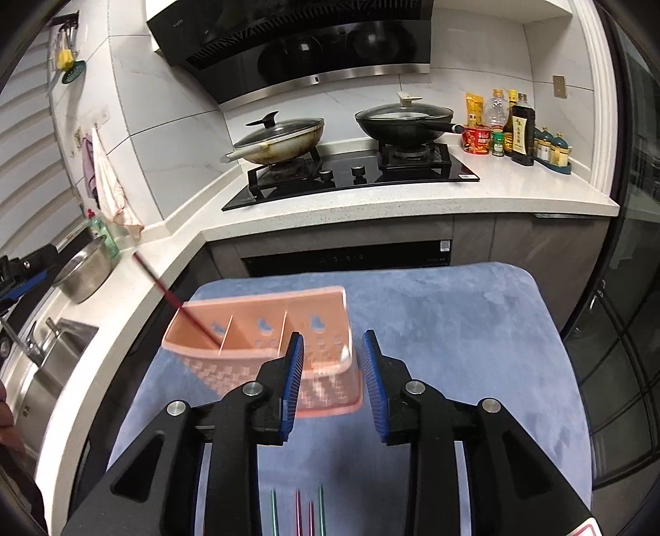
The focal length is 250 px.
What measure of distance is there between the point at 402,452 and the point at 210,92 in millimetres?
1249

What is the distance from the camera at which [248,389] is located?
0.250 ft

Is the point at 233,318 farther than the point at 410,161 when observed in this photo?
No

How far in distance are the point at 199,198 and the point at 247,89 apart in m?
0.499

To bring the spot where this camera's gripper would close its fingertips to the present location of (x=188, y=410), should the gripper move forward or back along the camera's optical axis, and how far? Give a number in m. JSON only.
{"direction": "back", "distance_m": 0.065}

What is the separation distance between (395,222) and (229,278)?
0.534 metres

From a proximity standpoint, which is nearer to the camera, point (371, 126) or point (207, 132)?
point (371, 126)

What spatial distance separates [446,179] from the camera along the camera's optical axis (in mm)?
591

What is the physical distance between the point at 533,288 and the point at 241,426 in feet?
1.532

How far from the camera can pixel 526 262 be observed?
599mm

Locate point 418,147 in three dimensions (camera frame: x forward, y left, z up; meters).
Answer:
(0.713, -0.279, 0.418)

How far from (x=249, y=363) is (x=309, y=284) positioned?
0.272 meters

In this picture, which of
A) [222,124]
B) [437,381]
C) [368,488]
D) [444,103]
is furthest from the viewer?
[222,124]

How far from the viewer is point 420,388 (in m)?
0.076

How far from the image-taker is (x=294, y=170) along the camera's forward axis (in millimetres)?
819

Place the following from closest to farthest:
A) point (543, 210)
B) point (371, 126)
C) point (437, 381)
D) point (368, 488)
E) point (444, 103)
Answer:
point (368, 488) < point (437, 381) < point (543, 210) < point (371, 126) < point (444, 103)

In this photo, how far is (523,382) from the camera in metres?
0.235

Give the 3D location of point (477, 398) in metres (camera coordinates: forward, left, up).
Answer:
(0.244, -0.173, -0.144)

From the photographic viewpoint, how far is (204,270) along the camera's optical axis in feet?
2.241

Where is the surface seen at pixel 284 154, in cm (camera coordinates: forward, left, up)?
(71.9, 14.8, 37.9)

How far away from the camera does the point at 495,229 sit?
21.90 inches

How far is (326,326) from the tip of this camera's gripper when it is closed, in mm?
124

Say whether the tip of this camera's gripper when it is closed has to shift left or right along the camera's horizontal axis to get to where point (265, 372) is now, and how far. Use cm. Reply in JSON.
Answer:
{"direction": "left", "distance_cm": 2.6}

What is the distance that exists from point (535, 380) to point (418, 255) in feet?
1.505

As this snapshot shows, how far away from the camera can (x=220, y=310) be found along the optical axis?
10.05 inches

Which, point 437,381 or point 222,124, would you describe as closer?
point 437,381

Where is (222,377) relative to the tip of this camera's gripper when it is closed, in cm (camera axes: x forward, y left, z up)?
(10.1, 11.3, -6.6)
